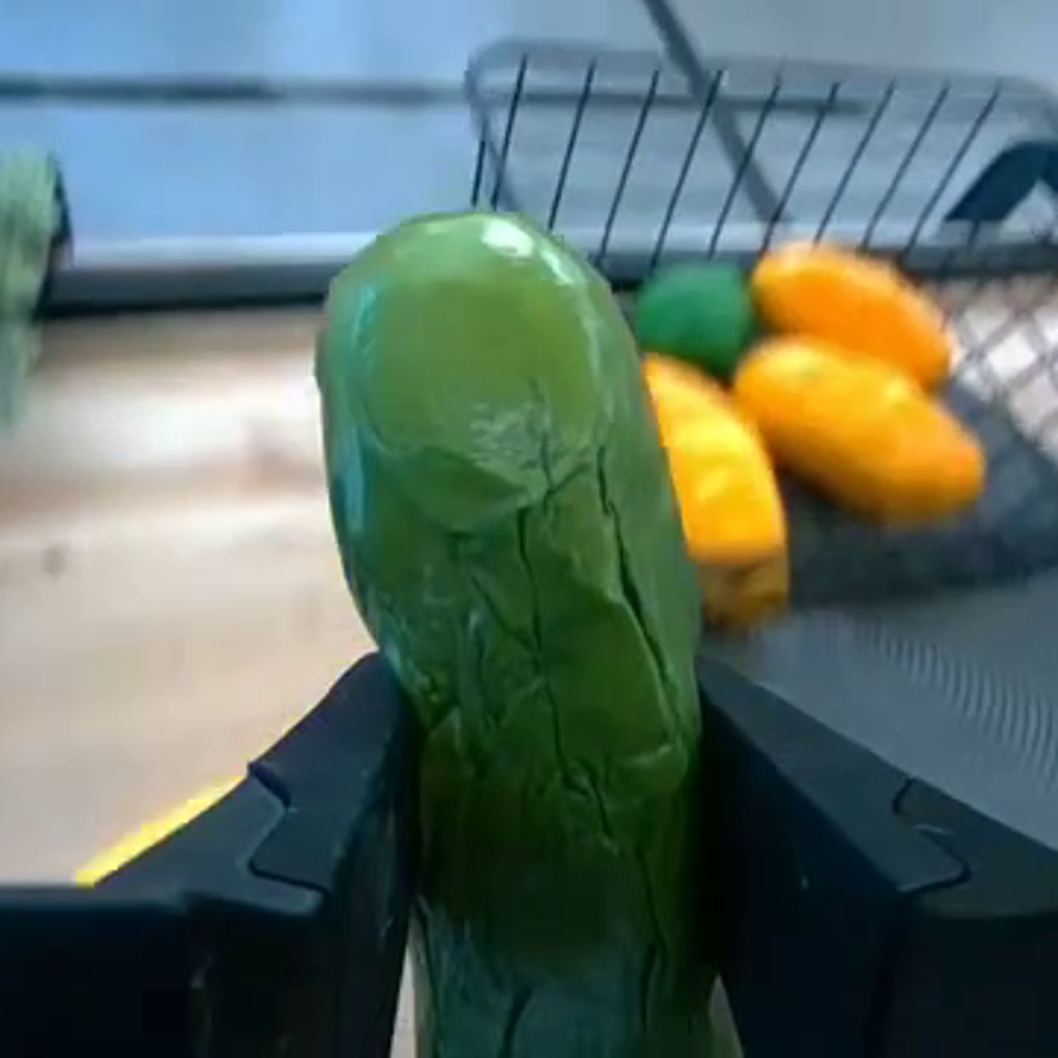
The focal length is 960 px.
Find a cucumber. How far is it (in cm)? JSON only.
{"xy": [506, 512], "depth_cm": 8.4}
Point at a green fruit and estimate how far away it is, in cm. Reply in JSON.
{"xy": [695, 318], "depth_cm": 42.7}
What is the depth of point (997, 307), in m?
0.541
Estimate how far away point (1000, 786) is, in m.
0.383
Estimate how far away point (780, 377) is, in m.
0.407
